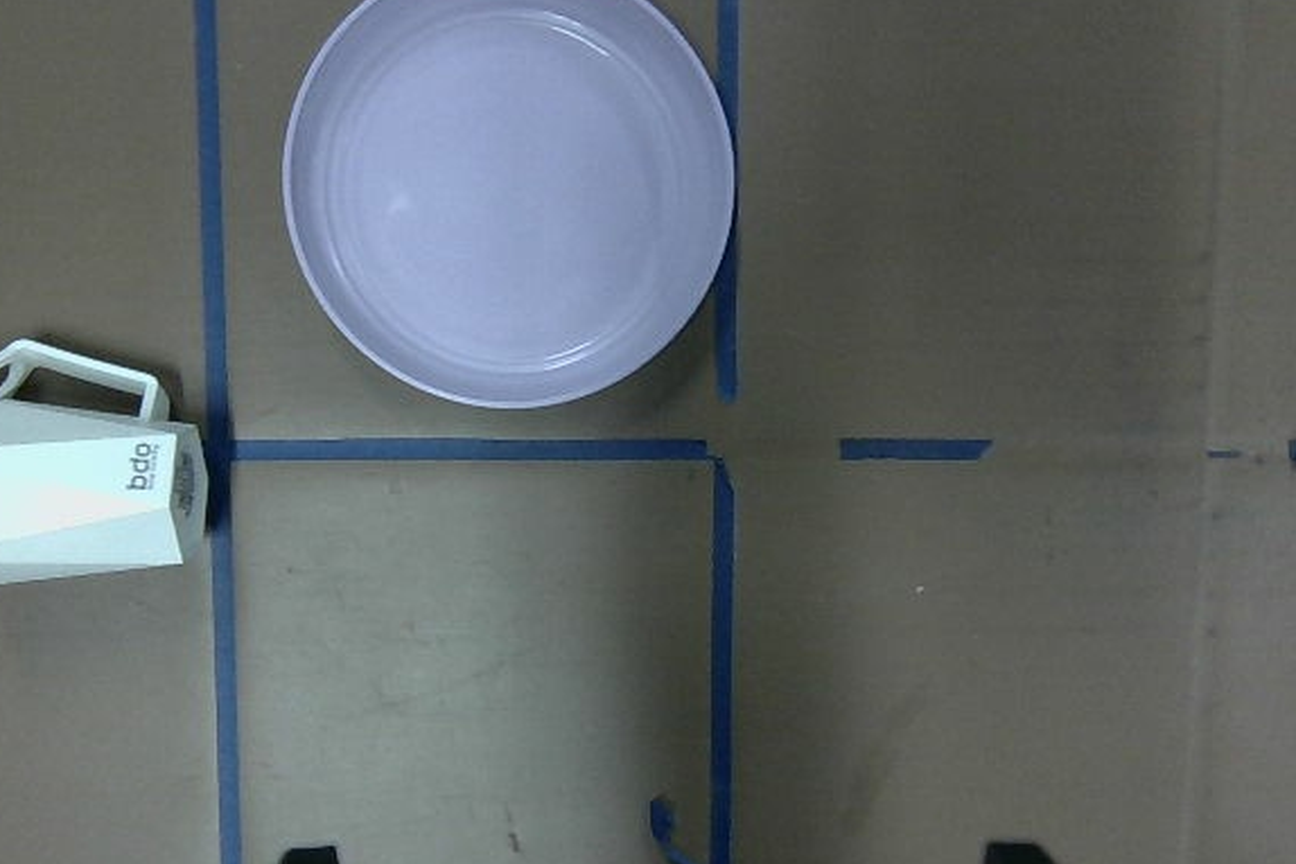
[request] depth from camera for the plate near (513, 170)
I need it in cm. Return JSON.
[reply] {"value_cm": 48.3}
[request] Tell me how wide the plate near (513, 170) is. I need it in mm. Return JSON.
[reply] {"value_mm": 200}
